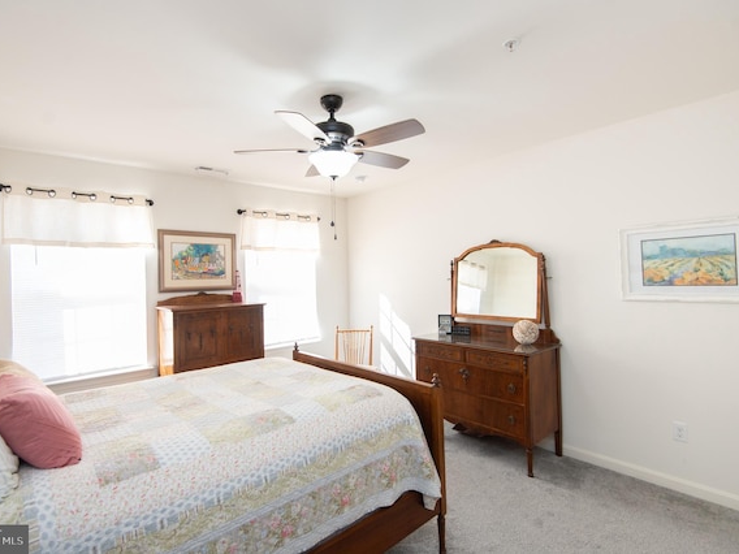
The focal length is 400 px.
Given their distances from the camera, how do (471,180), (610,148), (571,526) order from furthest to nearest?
(471,180) → (610,148) → (571,526)

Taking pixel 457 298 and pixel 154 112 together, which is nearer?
pixel 154 112

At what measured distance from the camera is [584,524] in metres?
2.38

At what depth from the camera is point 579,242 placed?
10.5 ft

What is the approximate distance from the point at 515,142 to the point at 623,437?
2.40 m

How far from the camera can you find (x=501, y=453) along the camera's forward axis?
10.9 ft

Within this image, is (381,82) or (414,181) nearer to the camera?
(381,82)

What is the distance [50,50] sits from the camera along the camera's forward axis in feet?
5.84

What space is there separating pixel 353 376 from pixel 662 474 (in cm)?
225

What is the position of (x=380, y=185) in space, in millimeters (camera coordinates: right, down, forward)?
(122, -1066, 4633)

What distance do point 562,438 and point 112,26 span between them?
3.94 meters

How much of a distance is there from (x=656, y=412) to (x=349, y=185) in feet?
11.4

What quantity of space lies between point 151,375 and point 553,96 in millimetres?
3971

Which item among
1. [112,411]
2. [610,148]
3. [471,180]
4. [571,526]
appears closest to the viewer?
[112,411]

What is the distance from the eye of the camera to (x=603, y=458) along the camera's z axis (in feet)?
10.1

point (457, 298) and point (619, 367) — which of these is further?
point (457, 298)

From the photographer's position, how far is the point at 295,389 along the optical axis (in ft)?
7.49

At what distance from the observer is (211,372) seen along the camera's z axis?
2.73 meters

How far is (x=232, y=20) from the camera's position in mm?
1639

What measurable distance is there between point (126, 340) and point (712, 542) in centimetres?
439

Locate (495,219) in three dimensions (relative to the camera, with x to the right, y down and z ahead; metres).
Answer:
(1.16, -0.54, 3.73)

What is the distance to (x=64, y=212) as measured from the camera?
10.7 ft

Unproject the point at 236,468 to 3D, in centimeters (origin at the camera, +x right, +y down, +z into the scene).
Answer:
(-50, 72, 148)
